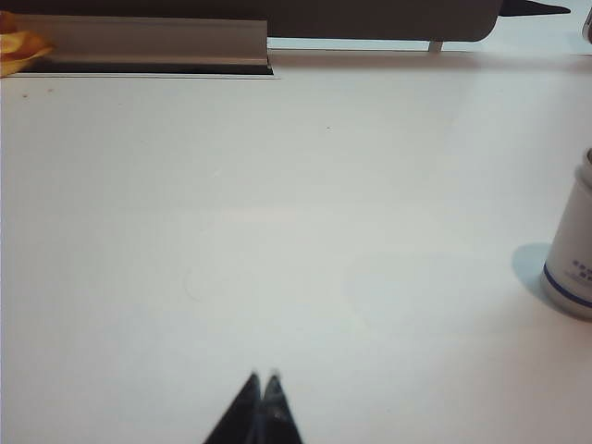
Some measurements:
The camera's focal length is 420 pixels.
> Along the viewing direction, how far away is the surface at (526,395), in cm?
About 23.3 cm
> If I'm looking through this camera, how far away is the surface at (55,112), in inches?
About 19.2 in
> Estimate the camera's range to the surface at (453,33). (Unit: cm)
About 76.7 cm
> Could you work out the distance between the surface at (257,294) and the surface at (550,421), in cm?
About 18.0 cm
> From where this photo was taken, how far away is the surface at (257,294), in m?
About 0.280 m
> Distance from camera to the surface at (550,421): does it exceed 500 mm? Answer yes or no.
No
